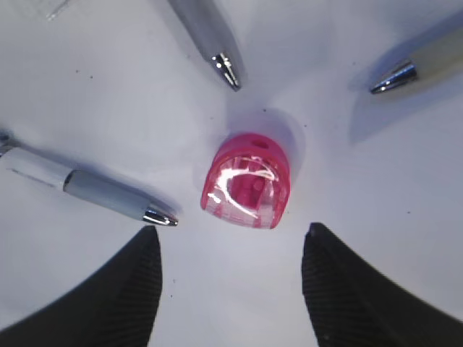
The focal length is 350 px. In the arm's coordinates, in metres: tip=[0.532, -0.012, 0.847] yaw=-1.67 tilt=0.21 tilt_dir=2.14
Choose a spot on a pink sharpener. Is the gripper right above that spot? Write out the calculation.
Pink sharpener: at (247, 189)
Going straight down, the gripper lands at: (240, 180)
Offset right in the picture ≈ 0.002 m
Offset up in the picture ≈ -0.004 m
Picture right, in the arm's axes = (cos(yaw), sin(yaw)) = (cos(-1.67), sin(-1.67)) = (-0.099, -0.995)
Picture up, in the arm's axes = (-sin(yaw), cos(yaw)) = (0.995, -0.099)
Move = offset right · picture right + offset up · picture up = 0.002 · (-0.099, -0.995) + (-0.004) · (0.995, -0.099) = (-0.004, -0.002) m
Goal = tip + move = (0.532, -0.012) + (-0.004, -0.002) = (0.528, -0.014) m
Distance to move = √((-0.004)² + (-0.002)²) = 0.004 m
Lined up (within 0.02 m)? 0.004 < 0.02, so yes
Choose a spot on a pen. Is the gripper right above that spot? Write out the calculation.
Pen: at (430, 61)
Going straight down, the gripper lands at: (240, 180)
Offset right in the picture ≈ 0.064 m
Offset up in the picture ≈ 0.050 m
Picture right, in the arm's axes = (cos(yaw), sin(yaw)) = (cos(-1.67), sin(-1.67)) = (-0.099, -0.995)
Picture up, in the arm's axes = (-sin(yaw), cos(yaw)) = (0.995, -0.099)
Move = offset right · picture right + offset up · picture up = 0.064 · (-0.099, -0.995) + 0.050 · (0.995, -0.099) = (0.043, -0.069) m
Goal = tip + move = (0.532, -0.012) + (0.043, -0.069) = (0.575, -0.081) m
Distance to move = √(0.043² + (-0.069)²) = 0.081 m
Lined up (within 0.02 m)? 0.081 ≥ 0.02, so no
